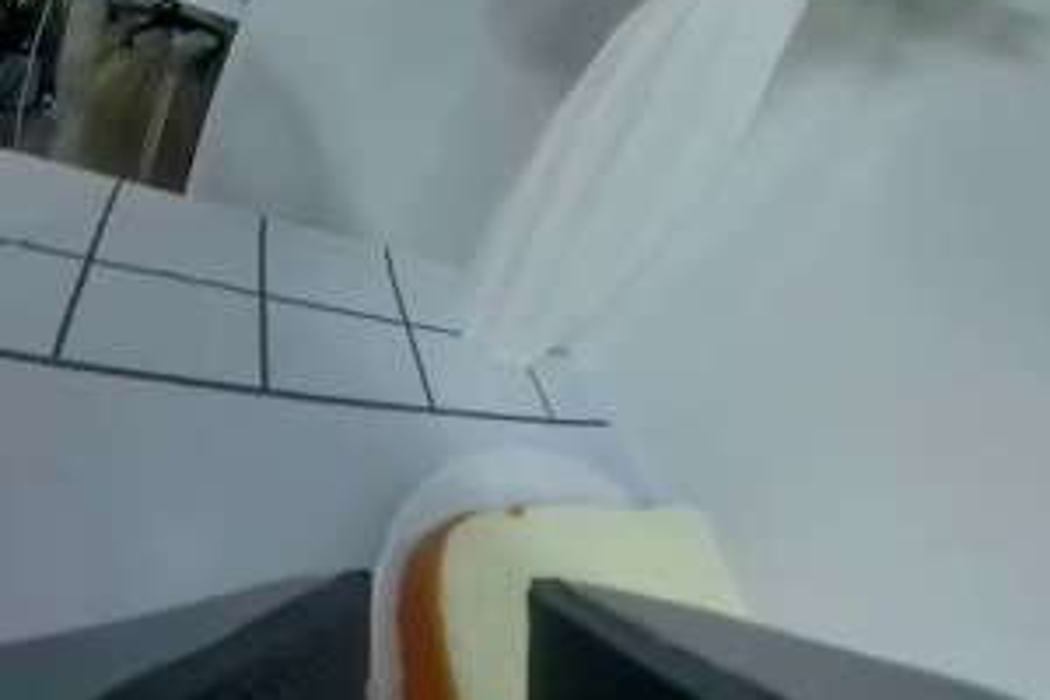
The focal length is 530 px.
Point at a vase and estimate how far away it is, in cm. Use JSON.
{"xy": [645, 162], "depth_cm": 19.7}
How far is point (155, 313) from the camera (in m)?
0.170
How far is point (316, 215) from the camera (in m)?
0.515
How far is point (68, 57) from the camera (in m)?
1.504
